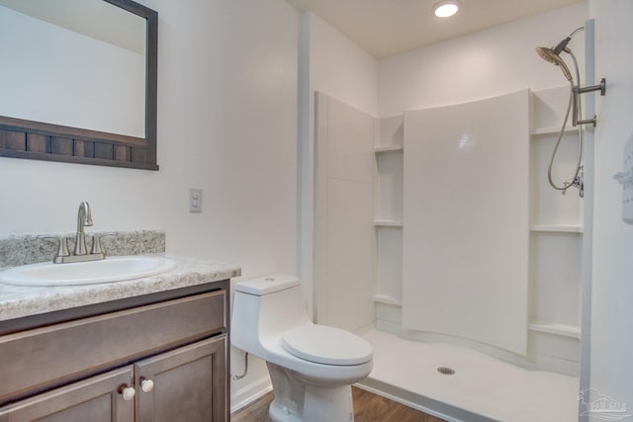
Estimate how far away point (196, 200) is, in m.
1.603
